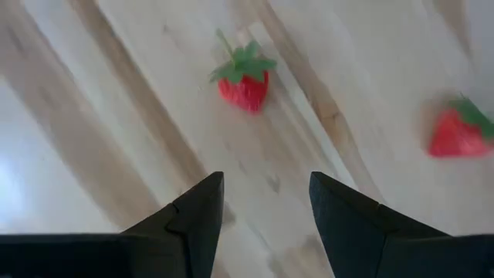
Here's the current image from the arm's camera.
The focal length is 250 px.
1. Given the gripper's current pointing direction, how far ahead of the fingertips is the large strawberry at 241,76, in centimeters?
6.2 cm from the fingertips.
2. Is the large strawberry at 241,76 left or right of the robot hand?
From what I can see, left.
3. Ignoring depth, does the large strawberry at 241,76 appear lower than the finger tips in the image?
No.
